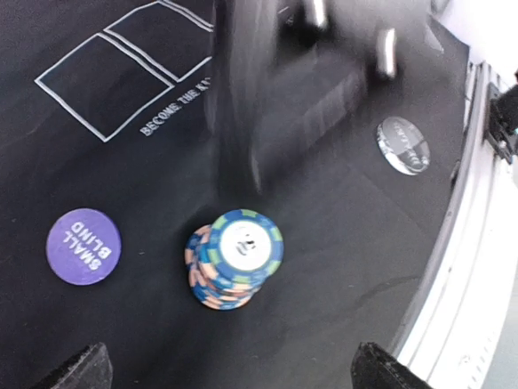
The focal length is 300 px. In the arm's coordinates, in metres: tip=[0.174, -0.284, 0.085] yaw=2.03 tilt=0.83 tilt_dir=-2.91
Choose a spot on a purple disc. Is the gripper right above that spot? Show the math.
Purple disc: at (84, 240)
Where the gripper would land: (200, 343)
Gap right in the picture ≈ -0.072 m
Gap up in the picture ≈ 0.057 m
Picture right, in the arm's axes = (cos(yaw), sin(yaw)) = (cos(2.03), sin(2.03)) = (-0.443, 0.896)
Picture up, in the arm's axes = (-sin(yaw), cos(yaw)) = (-0.896, -0.443)
Move = gap right × picture right + gap up × picture up = -0.072 × (-0.443, 0.896) + 0.057 × (-0.896, -0.443) = (-0.019, -0.090) m
New position = tip + move = (0.174, -0.284) + (-0.019, -0.090) = (0.155, -0.374) m
Distance to move = √((-0.019)² + (-0.090)²) = 0.092 m
Lined up (within 0.02 m)? 0.092 ≥ 0.02, so no
